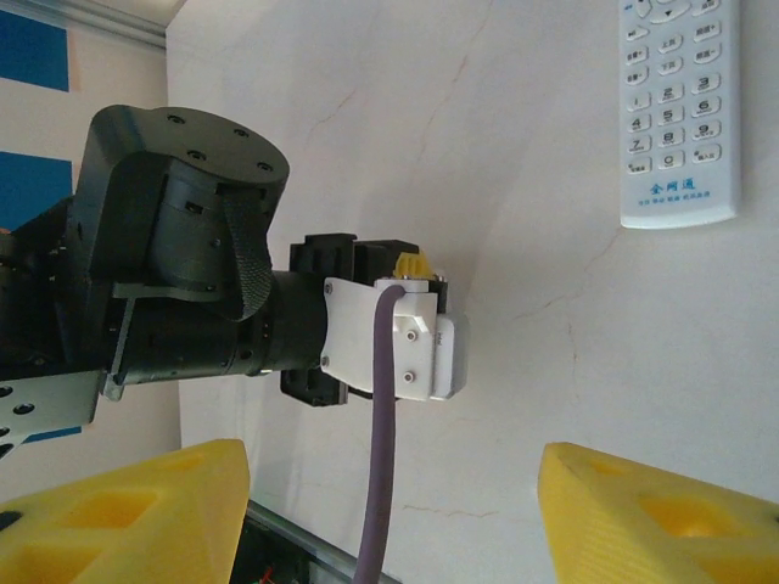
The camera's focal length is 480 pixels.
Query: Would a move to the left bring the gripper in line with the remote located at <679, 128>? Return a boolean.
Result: False
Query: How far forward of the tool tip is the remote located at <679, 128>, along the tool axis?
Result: The remote located at <679, 128> is 15.8 centimetres ahead.
